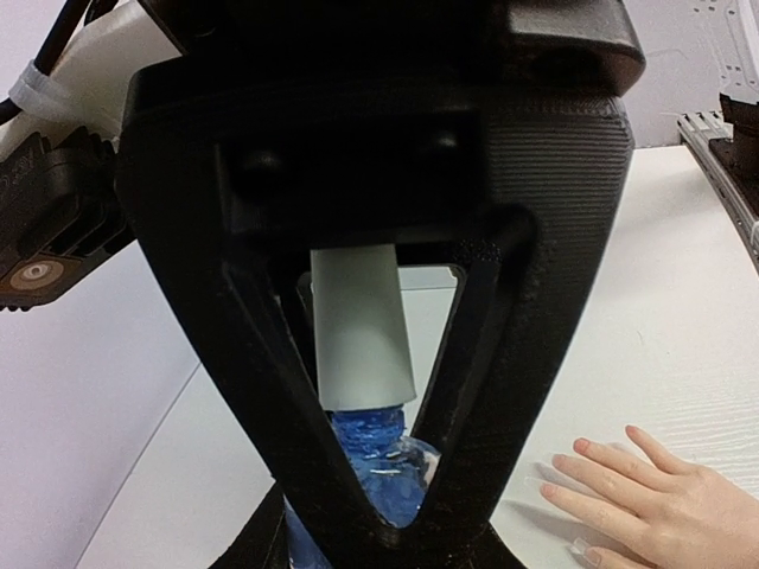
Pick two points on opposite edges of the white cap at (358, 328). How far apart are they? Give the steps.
Real size ≈ 1.5 cm
Edges: (315, 332), (404, 325)
Size in pixels = √((404 − 315)² + (332 − 325)²) = 89 px
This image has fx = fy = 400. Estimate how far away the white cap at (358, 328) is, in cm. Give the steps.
Depth = focal length × real size ÷ size in pixels = 400 × 1.5 ÷ 89 = 6.7 cm
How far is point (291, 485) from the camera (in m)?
0.053
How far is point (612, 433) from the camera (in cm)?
25.9
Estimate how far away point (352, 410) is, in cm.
6.1
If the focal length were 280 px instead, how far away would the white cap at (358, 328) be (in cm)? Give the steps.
Depth = focal length × real size ÷ size in pixels = 280 × 1.5 ÷ 89 = 4.7 cm
